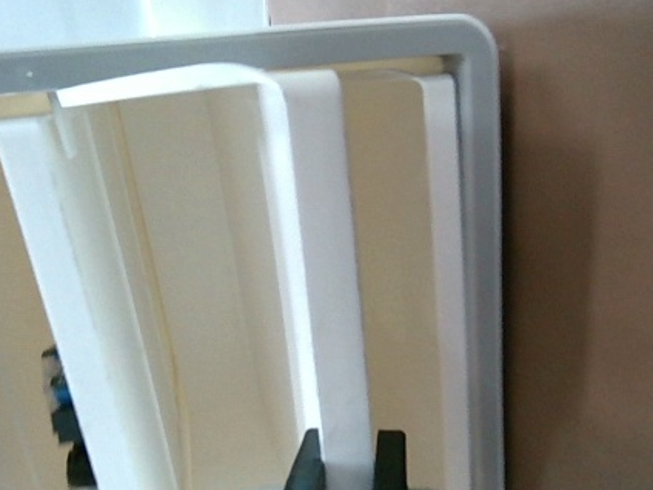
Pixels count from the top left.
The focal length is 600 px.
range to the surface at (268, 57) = 19 centimetres
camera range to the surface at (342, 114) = 13 centimetres
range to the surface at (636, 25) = 15 centimetres
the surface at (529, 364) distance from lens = 23 centimetres
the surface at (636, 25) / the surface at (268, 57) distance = 11 centimetres
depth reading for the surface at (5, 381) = 27 centimetres
